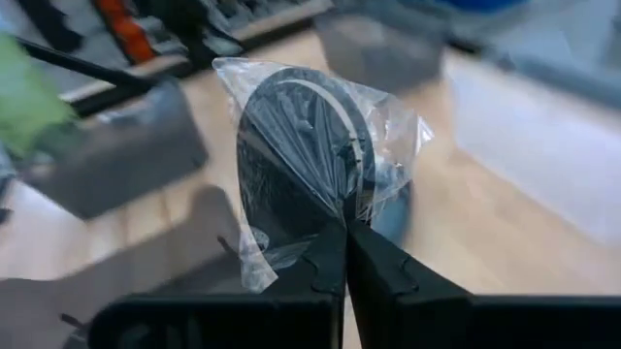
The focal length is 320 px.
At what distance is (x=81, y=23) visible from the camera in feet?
6.88

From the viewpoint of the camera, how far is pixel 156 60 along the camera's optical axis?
2.368ft

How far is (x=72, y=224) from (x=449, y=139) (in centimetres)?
47.9

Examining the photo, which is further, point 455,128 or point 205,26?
point 205,26

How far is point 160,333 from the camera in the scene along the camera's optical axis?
3.5 centimetres

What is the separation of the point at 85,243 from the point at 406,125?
404mm

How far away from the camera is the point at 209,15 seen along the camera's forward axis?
0.62 m

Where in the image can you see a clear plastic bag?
[306, 159]

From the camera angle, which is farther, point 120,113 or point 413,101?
point 120,113

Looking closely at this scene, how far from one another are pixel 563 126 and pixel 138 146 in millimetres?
480

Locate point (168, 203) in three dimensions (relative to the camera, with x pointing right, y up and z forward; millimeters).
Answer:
(-178, -33, 387)

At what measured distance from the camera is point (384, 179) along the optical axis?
11.2 centimetres

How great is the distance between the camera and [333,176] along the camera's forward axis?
0.11 m

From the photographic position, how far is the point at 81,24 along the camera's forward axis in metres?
2.10

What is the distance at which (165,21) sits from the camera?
59.5 cm

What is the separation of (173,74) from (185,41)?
7.9 centimetres

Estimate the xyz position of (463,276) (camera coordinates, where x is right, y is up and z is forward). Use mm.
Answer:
(122, -81, 252)

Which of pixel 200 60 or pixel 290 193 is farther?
pixel 200 60
